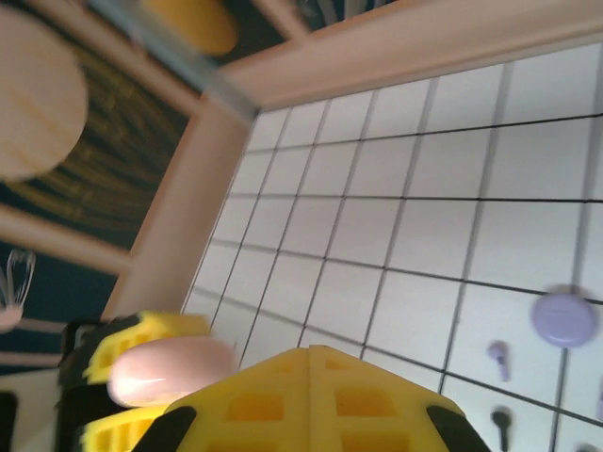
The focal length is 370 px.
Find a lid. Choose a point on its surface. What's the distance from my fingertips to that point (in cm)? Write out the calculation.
Where the fingertips would meet: pixel (309, 367), depth ≈ 9.3 cm
Lid: pixel (563, 319), depth ≈ 32.4 cm
Forward = object depth − fingertip depth = 32.4 − 9.3 = 23.1 cm
Right of the fingertips ≈ 22.9 cm
Down from the fingertips ≈ 4.5 cm
Total distance = √(forward² + right² + down²) = √(23.1² + 22.9² + 4.5²) = 32.8 cm
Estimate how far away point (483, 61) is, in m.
0.505
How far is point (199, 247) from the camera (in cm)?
76.9
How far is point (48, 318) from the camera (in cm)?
62.0
